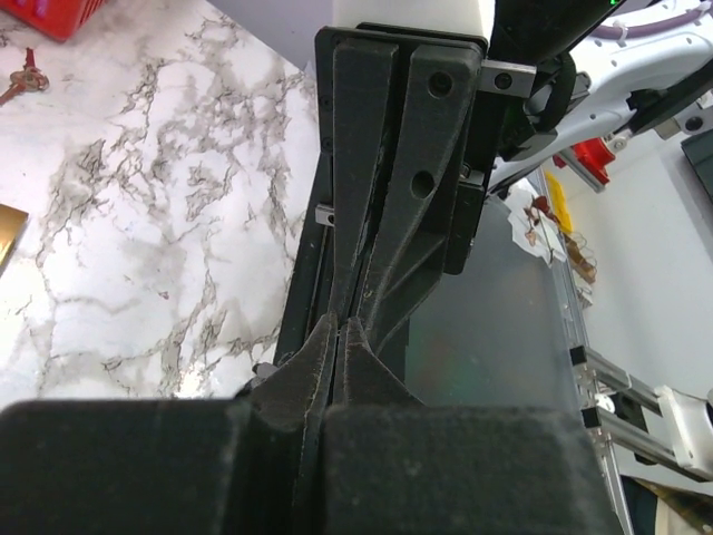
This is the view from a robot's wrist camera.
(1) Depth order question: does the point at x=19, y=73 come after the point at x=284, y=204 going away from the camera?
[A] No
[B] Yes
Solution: [A] No
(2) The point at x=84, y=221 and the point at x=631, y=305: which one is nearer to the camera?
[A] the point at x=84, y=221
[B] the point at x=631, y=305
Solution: [A] the point at x=84, y=221
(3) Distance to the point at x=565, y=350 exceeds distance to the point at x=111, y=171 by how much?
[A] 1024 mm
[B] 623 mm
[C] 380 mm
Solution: [C] 380 mm
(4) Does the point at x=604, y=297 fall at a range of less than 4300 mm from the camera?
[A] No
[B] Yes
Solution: [B] Yes
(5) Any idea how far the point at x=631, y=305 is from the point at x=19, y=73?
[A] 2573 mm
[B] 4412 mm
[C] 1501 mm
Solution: [A] 2573 mm
